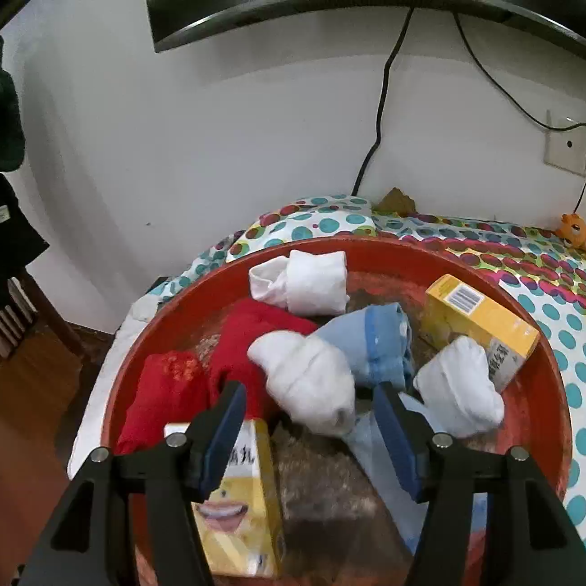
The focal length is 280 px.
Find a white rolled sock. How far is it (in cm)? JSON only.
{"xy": [304, 379], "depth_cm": 13.2}
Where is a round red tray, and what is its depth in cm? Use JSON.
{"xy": [539, 397], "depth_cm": 13.7}
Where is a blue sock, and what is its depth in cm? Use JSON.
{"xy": [372, 343], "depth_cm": 16.3}
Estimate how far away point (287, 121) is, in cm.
32.4
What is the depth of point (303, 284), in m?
0.22
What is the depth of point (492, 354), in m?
0.15
